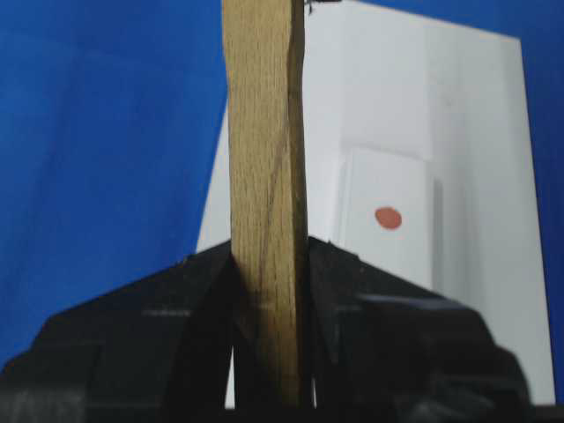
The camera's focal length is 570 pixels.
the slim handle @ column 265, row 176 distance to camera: 134 mm
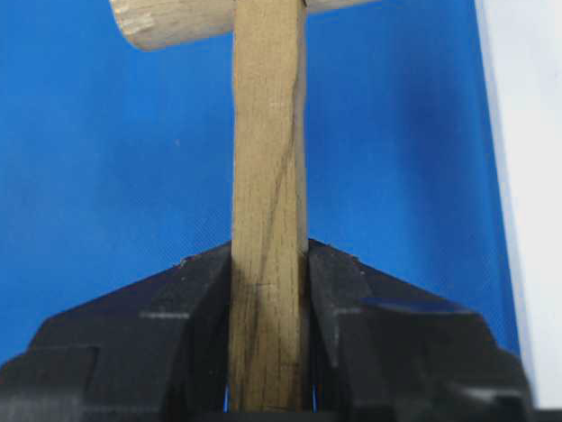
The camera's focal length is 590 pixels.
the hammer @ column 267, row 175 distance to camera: 136 mm
